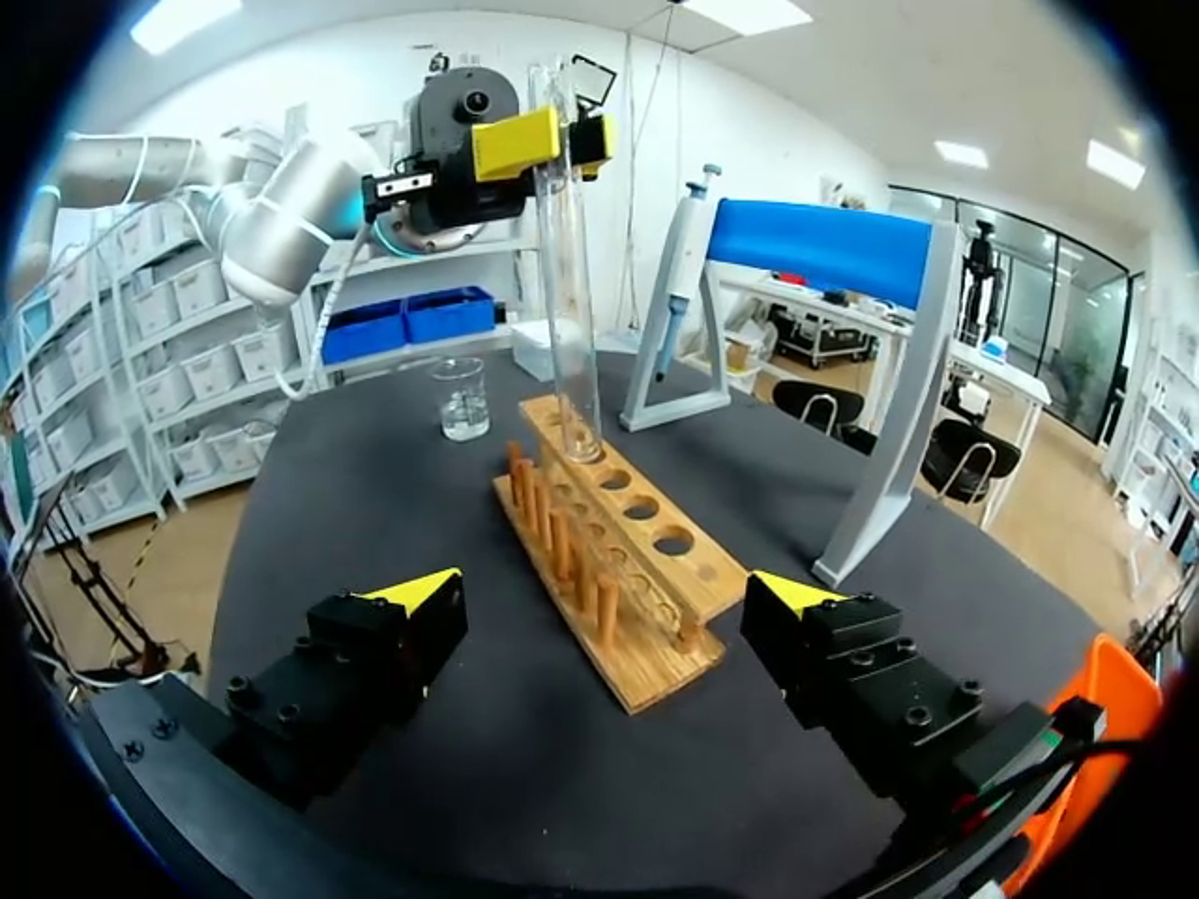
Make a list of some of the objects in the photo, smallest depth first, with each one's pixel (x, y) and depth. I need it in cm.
- wooden test tube rack: [637, 583], 25.5 cm
- glass beaker: [461, 401], 42.2 cm
- blue plastic bin: [368, 330], 144.6 cm
- blue plastic bin: [437, 315], 157.0 cm

